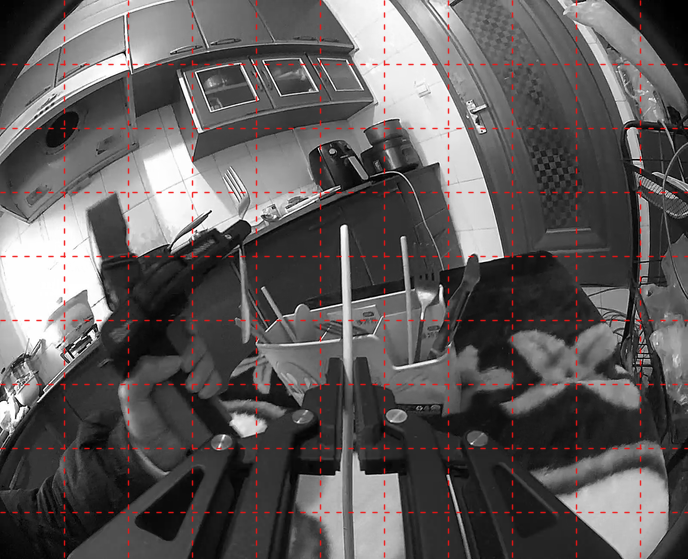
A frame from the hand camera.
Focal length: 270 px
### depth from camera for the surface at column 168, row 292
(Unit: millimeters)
132

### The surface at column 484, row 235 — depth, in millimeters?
1366

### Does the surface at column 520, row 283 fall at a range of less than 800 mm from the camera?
Yes

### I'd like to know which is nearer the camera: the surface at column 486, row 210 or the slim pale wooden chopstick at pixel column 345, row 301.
slim pale wooden chopstick at pixel column 345, row 301

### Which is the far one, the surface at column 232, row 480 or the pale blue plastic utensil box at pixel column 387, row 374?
pale blue plastic utensil box at pixel column 387, row 374

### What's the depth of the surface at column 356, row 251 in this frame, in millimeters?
1038

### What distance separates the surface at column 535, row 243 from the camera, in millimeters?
1079

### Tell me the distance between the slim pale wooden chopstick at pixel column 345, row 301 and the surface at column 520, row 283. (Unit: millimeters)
330

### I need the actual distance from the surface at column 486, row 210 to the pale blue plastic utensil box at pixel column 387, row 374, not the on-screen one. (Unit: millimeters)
1422

